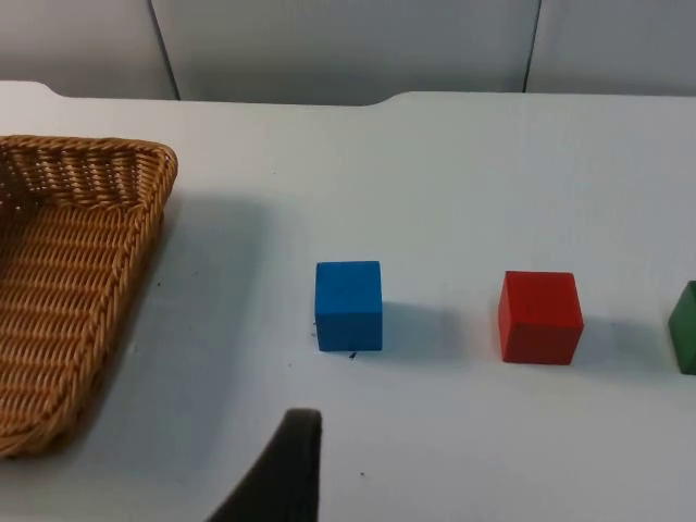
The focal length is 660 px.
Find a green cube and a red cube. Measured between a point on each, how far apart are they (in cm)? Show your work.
Green cube: pixel (685, 327), depth ≈ 47.8 cm
Red cube: pixel (541, 315), depth ≈ 46.3 cm
Offset in the image plane ≈ 10.7 cm
Depth offset = 47.8 - 46.3 = 1.5 cm
Distance = sqrt(offset in the image plane^2 + depth offset^2) = sqrt(10.7^2 + 1.5^2) = 10.8 cm
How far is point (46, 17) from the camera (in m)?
0.74
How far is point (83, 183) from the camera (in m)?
0.60
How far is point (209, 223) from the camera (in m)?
0.61
